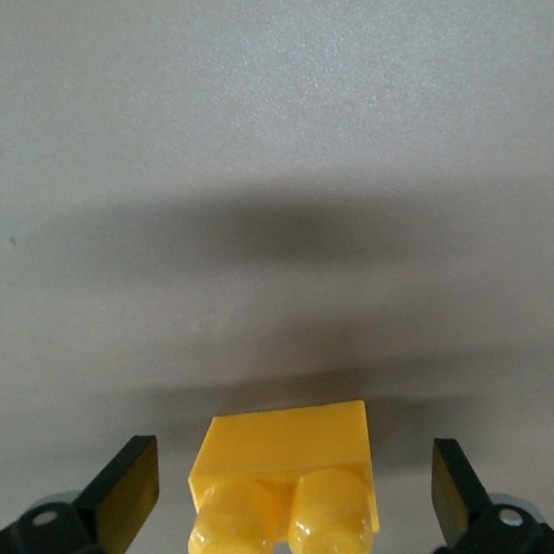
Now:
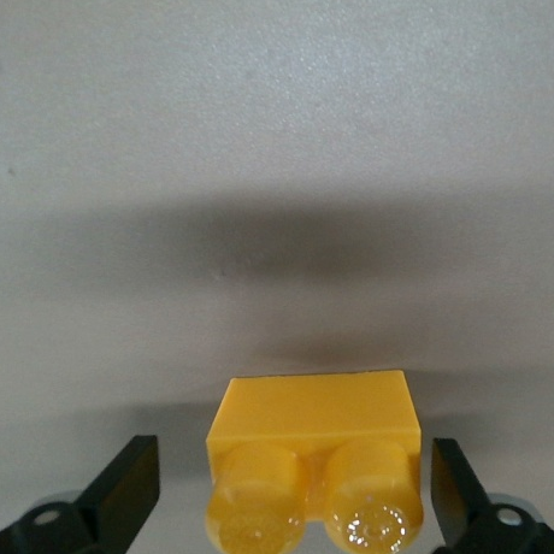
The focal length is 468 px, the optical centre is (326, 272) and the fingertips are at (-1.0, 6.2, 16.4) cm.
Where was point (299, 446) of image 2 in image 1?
[269, 479]
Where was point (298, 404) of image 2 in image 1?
[270, 438]
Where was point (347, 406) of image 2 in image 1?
[312, 439]
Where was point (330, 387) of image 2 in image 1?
[299, 420]
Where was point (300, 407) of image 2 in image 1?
[271, 442]
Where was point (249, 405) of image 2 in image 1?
[227, 442]
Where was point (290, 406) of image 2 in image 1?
[263, 441]
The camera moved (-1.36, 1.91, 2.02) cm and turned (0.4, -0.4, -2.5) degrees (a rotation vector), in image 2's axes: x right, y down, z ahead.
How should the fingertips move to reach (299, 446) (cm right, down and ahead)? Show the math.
In image 1: (269, 479)
Lens distortion: small
With the camera's turn undone = (269, 479) rotated by (-0.4, 0.4, 2.5) degrees = (263, 480)
Shift in x = 263 − 299 = -36 px
Pixels from centre = 263 − 326 = -63 px
Depth = (focal length × move right − pixels from centre × move ahead) / shift = (468 × (-1.36) − (-63) × 2.02) / (-36) = (-636.48 − (-127.26)) / (-36) = -509.22 / (-36) = 14.1 cm
Right of the camera = (x − centre x) × depth / focal length = (299 − 326) × 14.1 / 468 = -0.8 cm
Down from the camera = (y − centre y) × depth / focal length = (446 − 272) × 14.1 / 468 = 5.2 cm
Offset = (right, down, depth) − fingertips = (-0.8, 5.2, 14.1) − (-1.0, 6.2, 16.4) = (0.2, -1.0, -2.3) cm
Would the fingertips close on that exact spot? maybe
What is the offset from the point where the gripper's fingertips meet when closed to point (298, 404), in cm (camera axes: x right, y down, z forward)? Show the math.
In image 1: (270, 438)
Lens distortion: small
With the camera's turn undone = (270, 438) rotated by (-0.4, 0.4, 2.5) degrees = (266, 439)
Shift in y = 439 − 404 = 35 px
Pixels from centre = 439 − 272 = 167 px
Depth = (focal length × move down − pixels from centre × move ahead) / shift = (468 × 1.91 − 167 × 2.02) / 35 = (893.88 − 337.34) / 35 = 556.54 / 35 = 15.9 cm
Right of the camera = (x − centre x) × depth / focal length = (298 − 326) × 15.9 / 468 = -1.0 cm
Down from the camera = (y − centre y) × depth / focal length = (404 − 272) × 15.9 / 468 = 4.5 cm
Offset = (right, down, depth) − fingertips = (-1.0, 4.5, 15.9) − (-1.0, 6.2, 16.4) = (0.0, -1.7, -0.5) cm
Would the fingertips close on that exact spot? maybe
